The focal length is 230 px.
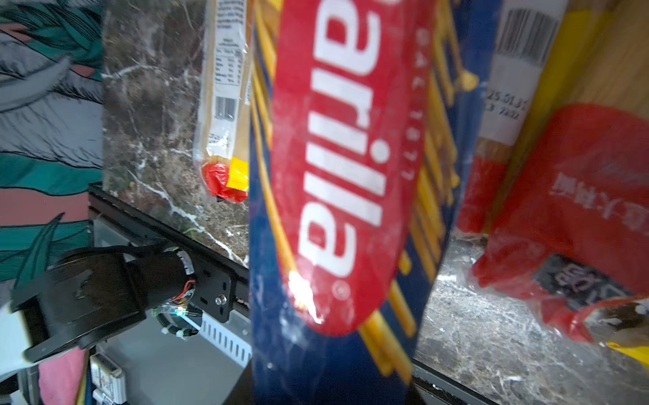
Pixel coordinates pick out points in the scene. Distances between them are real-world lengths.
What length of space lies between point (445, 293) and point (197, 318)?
0.342 meters

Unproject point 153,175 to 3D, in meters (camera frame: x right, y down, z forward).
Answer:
(-0.266, -0.050, 0.358)

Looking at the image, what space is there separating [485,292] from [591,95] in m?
0.133

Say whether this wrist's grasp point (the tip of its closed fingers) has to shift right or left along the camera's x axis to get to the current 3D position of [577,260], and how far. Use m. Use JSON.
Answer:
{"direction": "right", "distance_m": 0.110}

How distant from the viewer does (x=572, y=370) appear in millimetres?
160

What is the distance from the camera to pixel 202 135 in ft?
0.814

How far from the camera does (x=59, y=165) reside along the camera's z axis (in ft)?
1.372

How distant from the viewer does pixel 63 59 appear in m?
0.387

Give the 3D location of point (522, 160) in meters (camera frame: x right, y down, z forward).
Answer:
(0.115, -0.026, 0.131)

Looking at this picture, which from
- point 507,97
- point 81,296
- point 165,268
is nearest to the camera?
point 507,97

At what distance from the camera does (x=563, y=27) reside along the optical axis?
0.122 m

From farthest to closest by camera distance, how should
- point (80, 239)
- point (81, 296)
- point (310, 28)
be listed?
point (80, 239), point (81, 296), point (310, 28)

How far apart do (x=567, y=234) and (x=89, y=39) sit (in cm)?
67.9

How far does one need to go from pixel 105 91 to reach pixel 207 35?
1.006 feet

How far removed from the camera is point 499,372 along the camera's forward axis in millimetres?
179

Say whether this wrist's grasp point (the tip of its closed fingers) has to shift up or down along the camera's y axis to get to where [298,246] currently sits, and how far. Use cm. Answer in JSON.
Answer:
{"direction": "up", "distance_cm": 4.3}

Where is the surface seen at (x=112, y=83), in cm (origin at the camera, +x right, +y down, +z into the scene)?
(-35.2, -19.9, 38.2)

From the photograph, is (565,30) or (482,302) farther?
(482,302)

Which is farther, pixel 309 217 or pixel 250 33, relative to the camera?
pixel 250 33

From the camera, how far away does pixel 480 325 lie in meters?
0.182

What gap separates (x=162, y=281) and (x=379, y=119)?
1.103 ft

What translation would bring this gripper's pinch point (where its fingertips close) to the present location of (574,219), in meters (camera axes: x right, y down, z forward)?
(0.113, -0.047, 0.006)

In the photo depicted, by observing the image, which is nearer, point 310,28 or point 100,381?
point 310,28

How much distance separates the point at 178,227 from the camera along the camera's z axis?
34.4 centimetres

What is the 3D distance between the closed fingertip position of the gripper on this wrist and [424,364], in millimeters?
163

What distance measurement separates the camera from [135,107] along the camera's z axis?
0.360m
